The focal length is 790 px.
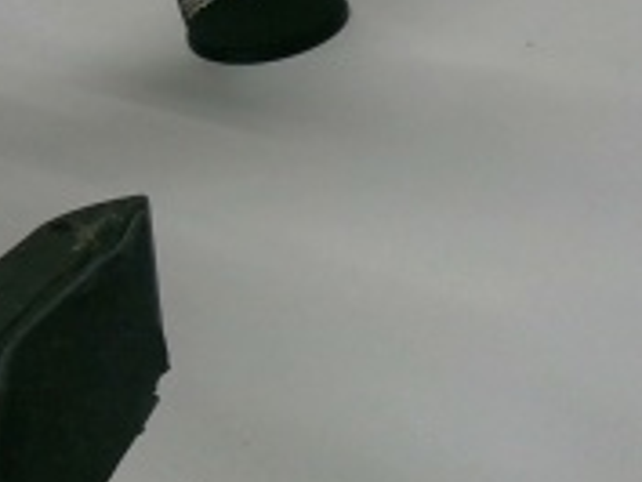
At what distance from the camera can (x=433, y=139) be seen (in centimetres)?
30.2

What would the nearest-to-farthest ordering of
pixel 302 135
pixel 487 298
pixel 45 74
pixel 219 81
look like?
pixel 487 298
pixel 302 135
pixel 219 81
pixel 45 74

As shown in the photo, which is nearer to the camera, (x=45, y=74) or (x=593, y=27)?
(x=593, y=27)

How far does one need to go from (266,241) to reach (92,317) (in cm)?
20.0

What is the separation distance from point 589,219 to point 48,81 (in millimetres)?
277

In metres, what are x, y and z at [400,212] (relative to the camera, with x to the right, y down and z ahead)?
(0.028, -0.010, 0.273)

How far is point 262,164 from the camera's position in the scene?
311mm

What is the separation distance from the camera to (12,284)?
2.90 inches

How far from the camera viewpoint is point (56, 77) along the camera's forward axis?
1.324ft

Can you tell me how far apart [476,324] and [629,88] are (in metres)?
0.14

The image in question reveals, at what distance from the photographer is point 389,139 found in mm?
307

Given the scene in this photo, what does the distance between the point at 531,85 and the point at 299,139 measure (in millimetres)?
99

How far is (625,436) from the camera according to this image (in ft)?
0.63

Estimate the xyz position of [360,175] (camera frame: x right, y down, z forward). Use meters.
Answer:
(0.016, -0.025, 0.294)

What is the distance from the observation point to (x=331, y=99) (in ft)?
1.11

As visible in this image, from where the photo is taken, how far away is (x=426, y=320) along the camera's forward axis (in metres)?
0.23

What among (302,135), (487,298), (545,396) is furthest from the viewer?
(302,135)

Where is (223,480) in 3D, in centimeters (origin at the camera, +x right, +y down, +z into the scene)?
(-2.4, 6.0, 20.9)

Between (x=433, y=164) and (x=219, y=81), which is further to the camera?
(x=219, y=81)

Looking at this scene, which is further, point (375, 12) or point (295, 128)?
point (375, 12)

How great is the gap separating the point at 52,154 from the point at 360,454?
20.9cm

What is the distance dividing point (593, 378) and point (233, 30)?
0.779ft

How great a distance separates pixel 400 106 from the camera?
32.4 centimetres
